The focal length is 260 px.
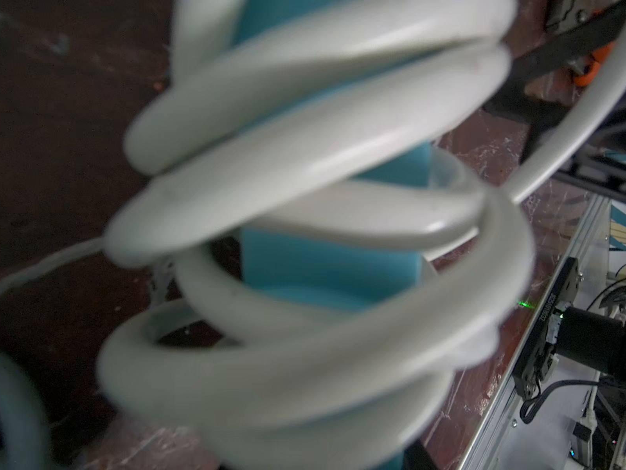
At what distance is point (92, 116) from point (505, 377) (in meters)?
0.409

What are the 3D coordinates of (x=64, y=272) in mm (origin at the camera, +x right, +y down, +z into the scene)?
(-71, 10, 79)

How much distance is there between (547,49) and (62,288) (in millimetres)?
185

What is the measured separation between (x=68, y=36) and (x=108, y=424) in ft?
0.360

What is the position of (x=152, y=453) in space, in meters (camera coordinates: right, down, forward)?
(-0.059, 0.075, 0.100)

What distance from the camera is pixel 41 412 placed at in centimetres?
7.6

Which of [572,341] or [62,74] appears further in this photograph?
[572,341]

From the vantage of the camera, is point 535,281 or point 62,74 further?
point 535,281

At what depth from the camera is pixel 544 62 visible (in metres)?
0.100

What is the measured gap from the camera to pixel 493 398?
28.7cm

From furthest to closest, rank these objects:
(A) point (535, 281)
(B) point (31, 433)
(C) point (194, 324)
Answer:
(A) point (535, 281) > (C) point (194, 324) > (B) point (31, 433)

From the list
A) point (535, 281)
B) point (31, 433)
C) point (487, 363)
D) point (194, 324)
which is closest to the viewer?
point (31, 433)

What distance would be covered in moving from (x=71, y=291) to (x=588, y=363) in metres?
0.478

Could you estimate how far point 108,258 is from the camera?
8.4cm

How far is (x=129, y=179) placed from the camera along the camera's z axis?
0.084 metres

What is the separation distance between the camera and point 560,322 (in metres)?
0.323

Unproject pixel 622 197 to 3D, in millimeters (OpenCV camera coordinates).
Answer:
(109, -12, 87)

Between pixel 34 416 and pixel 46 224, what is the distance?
48mm

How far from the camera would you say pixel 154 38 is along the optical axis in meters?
0.081

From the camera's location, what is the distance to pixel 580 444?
0.589m

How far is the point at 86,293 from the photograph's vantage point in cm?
8.3

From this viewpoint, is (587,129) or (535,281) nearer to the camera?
(587,129)

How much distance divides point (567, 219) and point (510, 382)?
216mm
